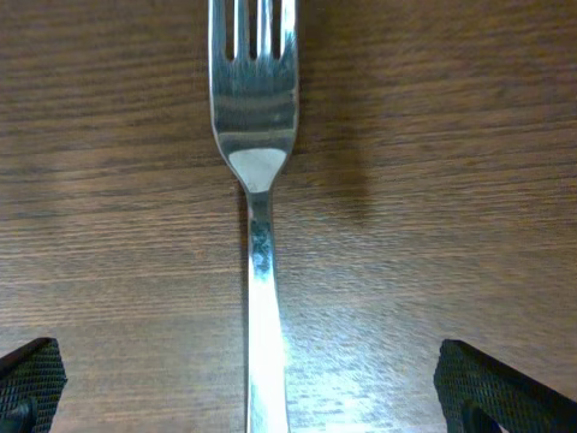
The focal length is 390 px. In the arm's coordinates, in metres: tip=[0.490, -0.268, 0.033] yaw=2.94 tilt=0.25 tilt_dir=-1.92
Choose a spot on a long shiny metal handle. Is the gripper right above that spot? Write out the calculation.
Long shiny metal handle: at (266, 414)
Going straight down, the gripper lands at: (241, 299)
Error right in the picture ≈ 0.009 m
Error up in the picture ≈ -0.043 m
Picture right, in the arm's axes = (cos(yaw), sin(yaw)) = (cos(2.94), sin(2.94)) = (-0.980, 0.200)
Picture up, in the arm's axes = (-sin(yaw), cos(yaw)) = (-0.200, -0.980)
Move = error right × picture right + error up × picture up = 0.009 × (-0.980, 0.200) + (-0.043) × (-0.200, -0.980) = (0.000, 0.044) m
Goal = tip + move = (0.490, -0.268) + (0.000, 0.044) = (0.490, -0.224) m
Length of the move = √(0.000² + 0.044²) = 0.044 m
Lined up (within 0.02 m)? 0.044 ≥ 0.02, so no
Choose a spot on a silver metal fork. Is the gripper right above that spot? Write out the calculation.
Silver metal fork: at (253, 83)
Going straight down, the gripper lands at: (241, 299)
Error right in the picture ≈ 0.002 m
Error up in the picture ≈ 0.068 m
Picture right, in the arm's axes = (cos(yaw), sin(yaw)) = (cos(2.94), sin(2.94)) = (-0.980, 0.200)
Picture up, in the arm's axes = (-sin(yaw), cos(yaw)) = (-0.200, -0.980)
Move = error right × picture right + error up × picture up = 0.002 × (-0.980, 0.200) + 0.068 × (-0.200, -0.980) = (-0.016, -0.066) m
Goal = tip + move = (0.490, -0.268) + (-0.016, -0.066) = (0.474, -0.334) m
Length of the move = √((-0.016)² + (-0.066)²) = 0.068 m
Lined up (within 0.02 m)? 0.068 ≥ 0.02, so no
